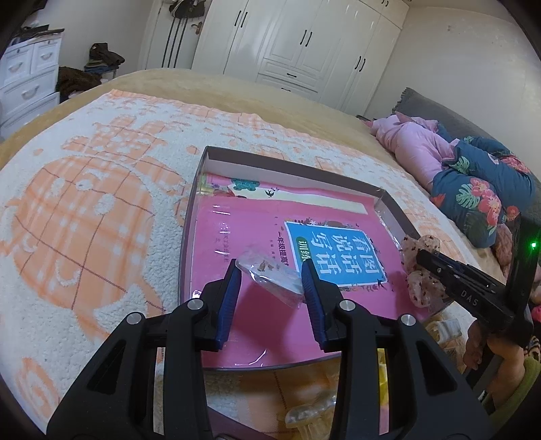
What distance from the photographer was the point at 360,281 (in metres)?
0.199

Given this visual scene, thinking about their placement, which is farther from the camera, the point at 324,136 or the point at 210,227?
the point at 324,136

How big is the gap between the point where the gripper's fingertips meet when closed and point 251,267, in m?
0.014

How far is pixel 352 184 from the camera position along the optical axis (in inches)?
12.09

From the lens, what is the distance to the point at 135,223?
0.528 ft

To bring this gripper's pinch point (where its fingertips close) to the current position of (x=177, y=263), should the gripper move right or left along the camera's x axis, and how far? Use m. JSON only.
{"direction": "left", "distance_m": 0.075}

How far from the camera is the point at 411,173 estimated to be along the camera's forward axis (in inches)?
29.30

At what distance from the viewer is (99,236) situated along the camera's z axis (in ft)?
0.441

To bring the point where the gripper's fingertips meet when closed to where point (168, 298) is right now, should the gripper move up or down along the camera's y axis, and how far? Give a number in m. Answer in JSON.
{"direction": "down", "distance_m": 0.025}

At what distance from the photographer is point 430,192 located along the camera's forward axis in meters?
0.601

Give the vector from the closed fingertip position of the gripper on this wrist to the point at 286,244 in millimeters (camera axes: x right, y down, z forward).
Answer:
(16, -6, 75)

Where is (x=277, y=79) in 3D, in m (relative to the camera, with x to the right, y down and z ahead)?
(0.083, -1.642, 2.127)

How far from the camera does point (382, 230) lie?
296 millimetres

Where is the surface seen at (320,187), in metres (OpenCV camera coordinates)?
(0.073, -0.042, 0.297)

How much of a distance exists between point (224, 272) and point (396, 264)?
0.743 feet

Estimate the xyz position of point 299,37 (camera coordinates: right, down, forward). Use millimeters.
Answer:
(342, -2087, 1757)

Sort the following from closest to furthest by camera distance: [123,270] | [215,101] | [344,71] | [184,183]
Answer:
[123,270], [184,183], [215,101], [344,71]

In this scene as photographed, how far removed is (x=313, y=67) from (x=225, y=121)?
7.792 feet

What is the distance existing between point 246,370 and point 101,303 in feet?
0.360

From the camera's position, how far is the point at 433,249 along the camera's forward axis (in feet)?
0.599

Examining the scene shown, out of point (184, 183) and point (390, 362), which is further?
point (184, 183)

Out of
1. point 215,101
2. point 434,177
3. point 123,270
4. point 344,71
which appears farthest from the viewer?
point 344,71

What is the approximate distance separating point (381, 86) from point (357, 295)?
303.3cm

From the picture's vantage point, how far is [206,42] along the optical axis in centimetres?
167.3

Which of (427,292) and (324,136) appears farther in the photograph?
(324,136)

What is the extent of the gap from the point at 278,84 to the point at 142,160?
2.484 meters

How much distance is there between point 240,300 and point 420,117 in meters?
2.062
